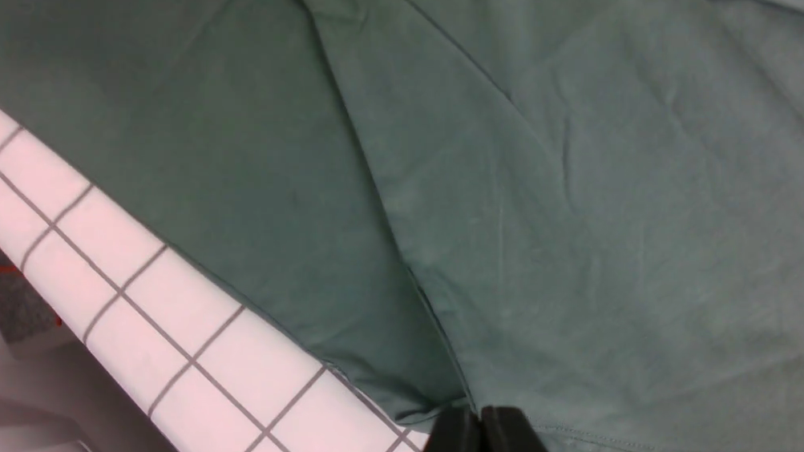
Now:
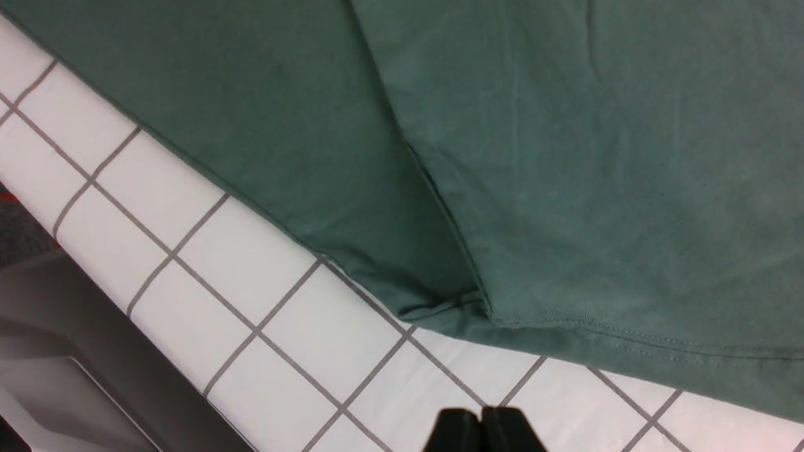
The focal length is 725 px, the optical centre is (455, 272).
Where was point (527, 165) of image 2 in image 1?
[510, 285]
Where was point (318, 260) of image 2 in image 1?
[323, 367]
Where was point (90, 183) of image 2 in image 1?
[120, 295]
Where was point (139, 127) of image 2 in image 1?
[165, 246]
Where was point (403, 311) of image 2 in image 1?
[400, 416]
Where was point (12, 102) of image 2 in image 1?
[52, 220]
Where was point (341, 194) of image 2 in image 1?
[346, 308]
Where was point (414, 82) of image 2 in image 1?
[412, 212]
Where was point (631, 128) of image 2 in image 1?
[601, 255]
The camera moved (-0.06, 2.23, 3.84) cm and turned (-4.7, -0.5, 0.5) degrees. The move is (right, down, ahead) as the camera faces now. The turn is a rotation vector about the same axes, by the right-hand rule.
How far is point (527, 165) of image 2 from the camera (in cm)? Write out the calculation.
Same point in image 1: (510, 285)
Lens distortion: small
With the camera's turn undone = (510, 285) rotated by (4.7, 0.5, -0.5) degrees = (516, 225)
Disparity in y = 225 - 165 = 60 px
Pixels from centre = 225 - 272 = -47 px
Depth = (focal length · move down - pixels from centre · move ahead) / disparity = (725 · 2.23 - (-47) · 3.84) / 60 = (1616.75 - (-180.48)) / 60 = 1797.23 / 60 = 30.0 cm
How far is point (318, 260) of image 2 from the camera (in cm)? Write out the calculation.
Same point in image 1: (323, 367)
Lens distortion: small
With the camera's turn undone = (323, 367) rotated by (4.7, 0.5, -0.5) degrees = (331, 308)
Disparity in y = 308 - 260 = 48 px
Pixels from centre = 308 - 272 = 36 px
Depth = (focal length · move down - pixels from centre · move ahead) / disparity = (725 · 2.23 - 36 · 3.84) / 48 = (1616.75 - 138.24) / 48 = 1478.51 / 48 = 30.8 cm
